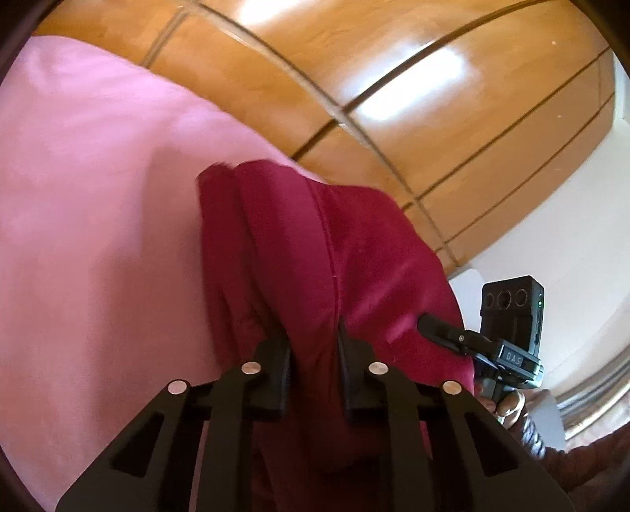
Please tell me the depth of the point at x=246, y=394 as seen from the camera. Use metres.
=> Depth: 0.07 metres.
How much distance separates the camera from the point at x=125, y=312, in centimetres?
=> 9 centimetres from the camera.
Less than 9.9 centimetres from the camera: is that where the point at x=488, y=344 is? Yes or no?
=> No
